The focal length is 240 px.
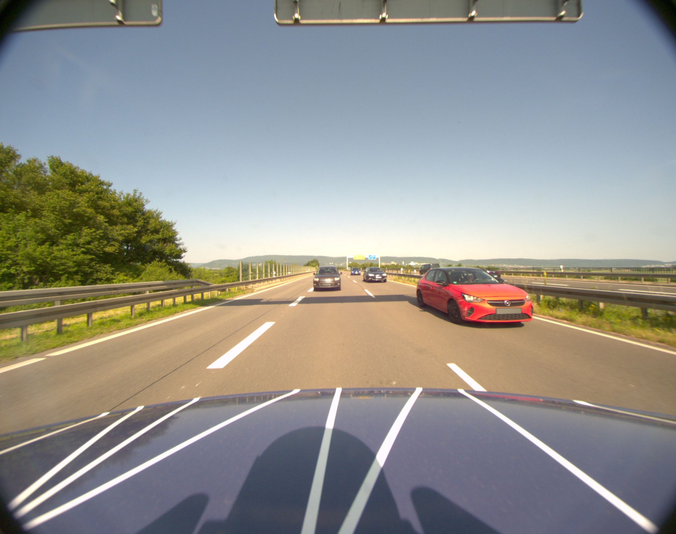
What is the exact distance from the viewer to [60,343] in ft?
17.8

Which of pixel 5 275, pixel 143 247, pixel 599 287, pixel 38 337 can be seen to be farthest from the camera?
pixel 143 247

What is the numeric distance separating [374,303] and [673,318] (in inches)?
301

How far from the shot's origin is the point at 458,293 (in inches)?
292

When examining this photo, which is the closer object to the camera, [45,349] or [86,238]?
[45,349]

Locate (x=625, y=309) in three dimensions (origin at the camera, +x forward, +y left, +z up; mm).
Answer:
(5303, -6382, -894)

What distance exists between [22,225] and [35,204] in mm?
2013

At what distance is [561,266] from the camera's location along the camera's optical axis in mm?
21957

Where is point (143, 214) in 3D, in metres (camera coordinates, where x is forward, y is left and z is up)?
(21.05, 17.37, 4.91)

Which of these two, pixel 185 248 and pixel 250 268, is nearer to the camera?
pixel 250 268

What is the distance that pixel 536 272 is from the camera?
2475 cm

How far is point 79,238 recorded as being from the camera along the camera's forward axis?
12243mm

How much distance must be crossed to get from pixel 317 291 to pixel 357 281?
9.53 m

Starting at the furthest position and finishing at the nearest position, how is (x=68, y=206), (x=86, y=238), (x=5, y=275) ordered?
1. (x=86, y=238)
2. (x=68, y=206)
3. (x=5, y=275)

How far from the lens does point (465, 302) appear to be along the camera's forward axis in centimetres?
723

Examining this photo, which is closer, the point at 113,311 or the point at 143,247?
the point at 113,311

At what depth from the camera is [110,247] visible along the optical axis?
44.8 feet

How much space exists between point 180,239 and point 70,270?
1199 cm

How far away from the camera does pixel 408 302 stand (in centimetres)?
1040

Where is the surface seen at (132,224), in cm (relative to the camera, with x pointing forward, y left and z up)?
(1823, 1589, 345)

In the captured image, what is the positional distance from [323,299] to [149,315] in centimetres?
705

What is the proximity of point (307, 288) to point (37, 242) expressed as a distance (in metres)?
14.2

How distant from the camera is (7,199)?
450 inches
